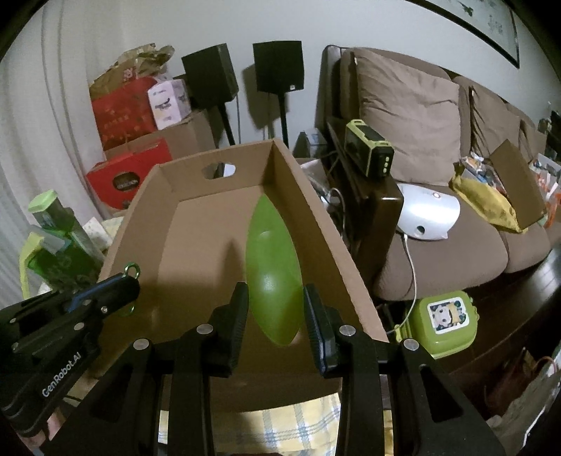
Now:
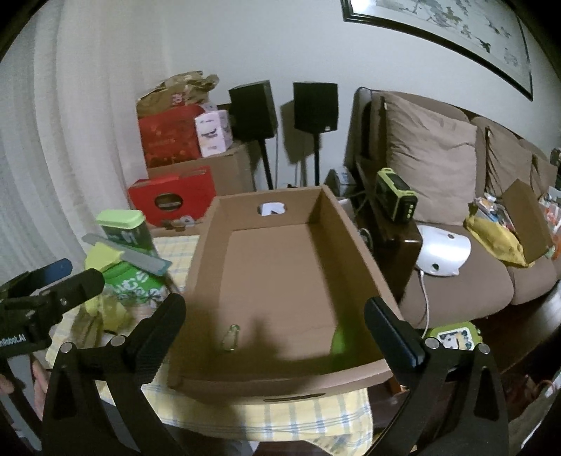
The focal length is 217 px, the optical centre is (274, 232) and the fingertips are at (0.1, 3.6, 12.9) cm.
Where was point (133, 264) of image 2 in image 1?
[50, 249]
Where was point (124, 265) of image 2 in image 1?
[44, 252]
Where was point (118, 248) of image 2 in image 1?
[41, 235]
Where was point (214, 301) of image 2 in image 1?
[149, 284]
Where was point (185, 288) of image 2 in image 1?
[101, 271]
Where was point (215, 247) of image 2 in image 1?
[151, 221]
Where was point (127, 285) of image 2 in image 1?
[53, 273]
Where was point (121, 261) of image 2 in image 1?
[42, 247]
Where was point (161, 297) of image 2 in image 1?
[91, 283]
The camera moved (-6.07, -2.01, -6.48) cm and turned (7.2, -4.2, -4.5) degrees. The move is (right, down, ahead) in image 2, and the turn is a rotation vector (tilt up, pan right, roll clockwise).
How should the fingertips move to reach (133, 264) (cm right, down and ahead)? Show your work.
In image 1: (50, 249)
Lens distortion: too large to triangulate
Depth by eye: about 19.8 cm
Right of the camera: about -15.5 cm
Down from the camera: about 3.5 cm
Offset = (right, down, depth) - fingertips = (-15.5, 3.5, 19.8) - (0.1, 3.6, 12.9) = (-15.6, -0.1, 6.9) cm
Would the fingertips close on that exact spot? no
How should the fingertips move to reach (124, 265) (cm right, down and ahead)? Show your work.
In image 1: (44, 252)
Lens distortion: too large to triangulate
Depth by eye: about 21.1 cm
Right of the camera: about -18.0 cm
Down from the camera: about 3.9 cm
Offset = (right, down, depth) - fingertips = (-18.0, 3.9, 21.1) - (0.1, 3.6, 12.9) = (-18.1, 0.3, 8.2) cm
Would the fingertips close on that exact spot? no
